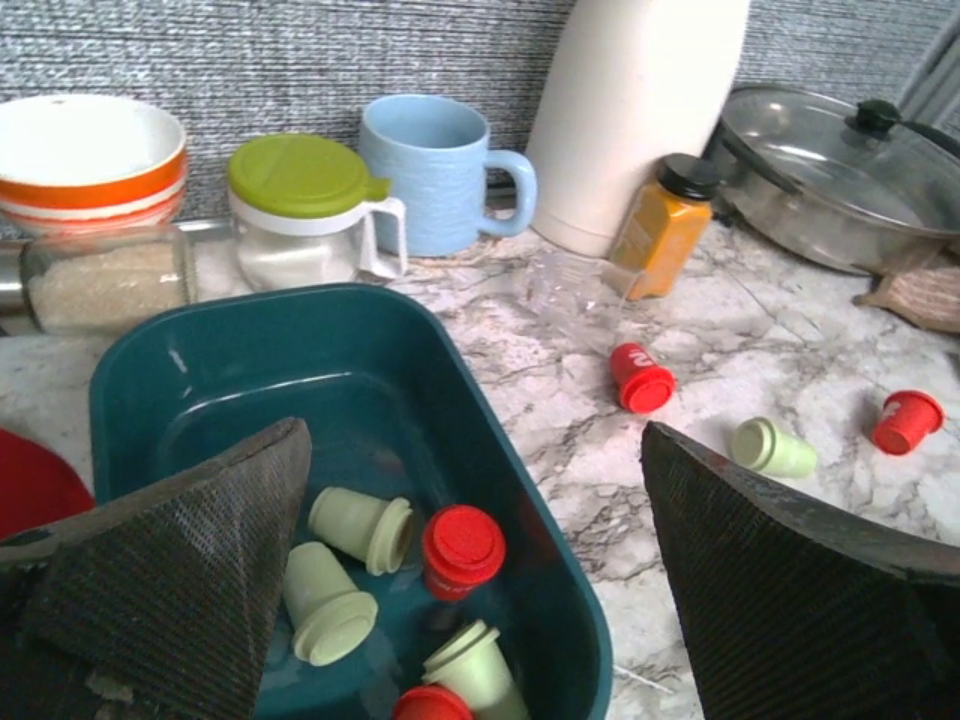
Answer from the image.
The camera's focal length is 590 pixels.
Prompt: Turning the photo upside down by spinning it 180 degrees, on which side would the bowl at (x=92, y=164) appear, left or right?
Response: Right

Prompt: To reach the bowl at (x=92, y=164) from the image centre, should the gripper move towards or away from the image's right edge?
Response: Away from

